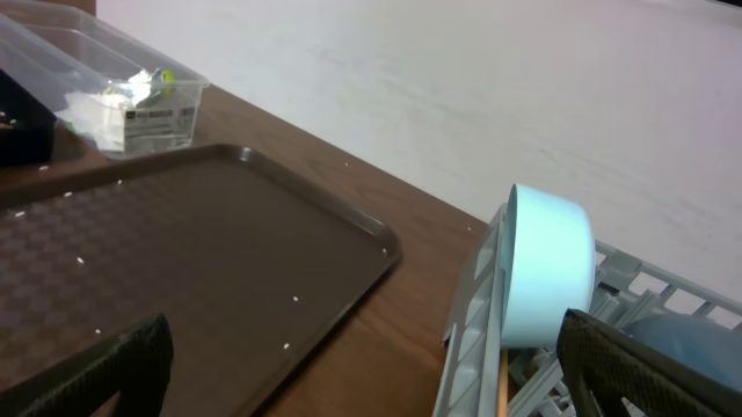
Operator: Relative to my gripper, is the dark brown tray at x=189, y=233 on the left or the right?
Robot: left
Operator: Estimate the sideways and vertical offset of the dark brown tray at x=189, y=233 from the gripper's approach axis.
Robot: 7.0 inches to the left, then 4.2 inches down
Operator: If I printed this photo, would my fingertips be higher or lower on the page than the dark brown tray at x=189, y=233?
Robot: lower
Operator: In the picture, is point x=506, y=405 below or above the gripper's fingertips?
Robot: below
